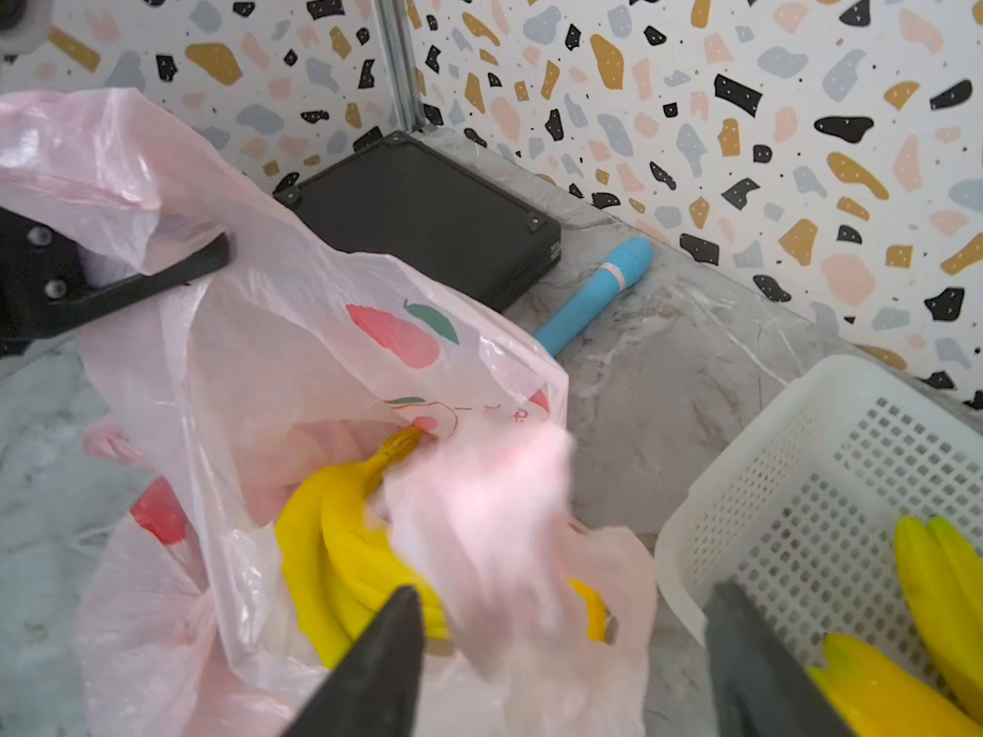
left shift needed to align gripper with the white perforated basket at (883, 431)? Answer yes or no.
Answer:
no
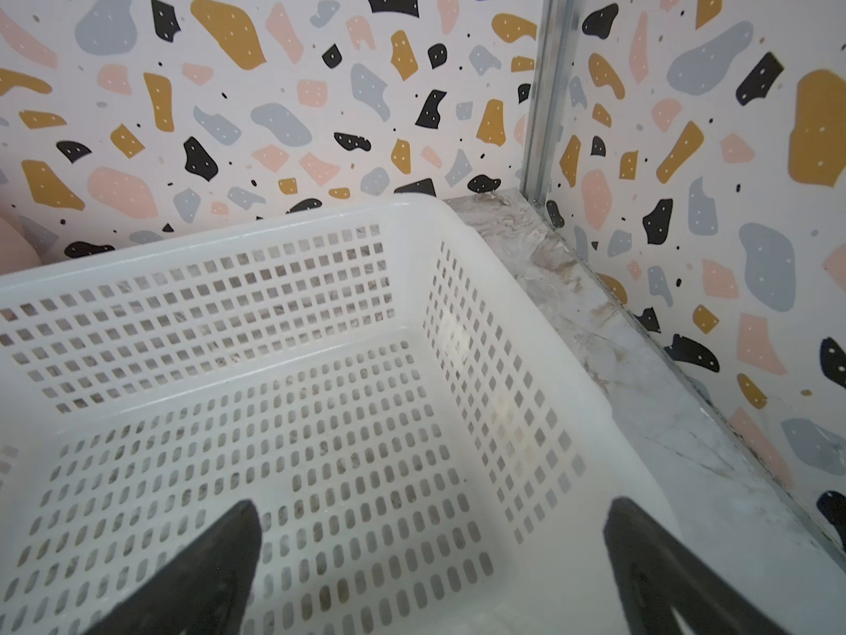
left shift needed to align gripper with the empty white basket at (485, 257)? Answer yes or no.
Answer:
no
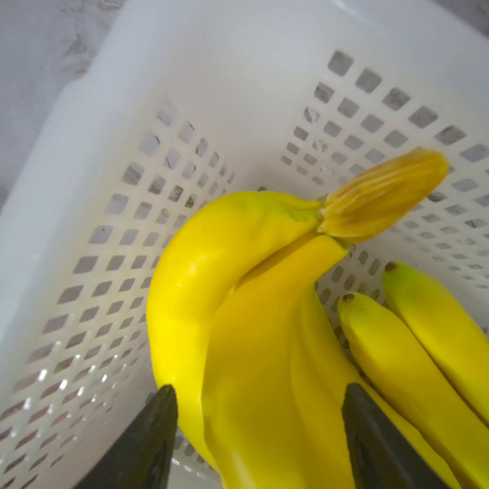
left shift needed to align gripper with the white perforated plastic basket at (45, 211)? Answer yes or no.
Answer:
yes
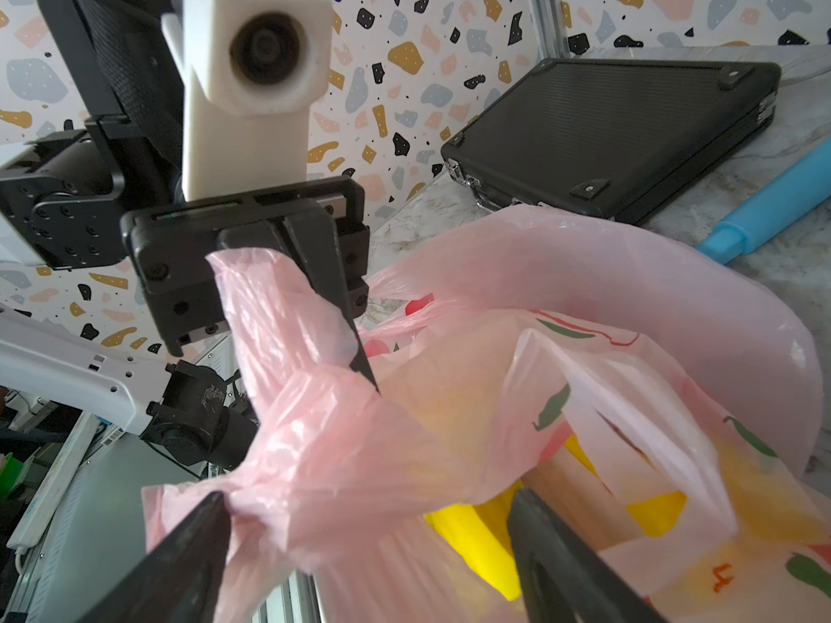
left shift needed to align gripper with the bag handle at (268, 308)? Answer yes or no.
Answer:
yes
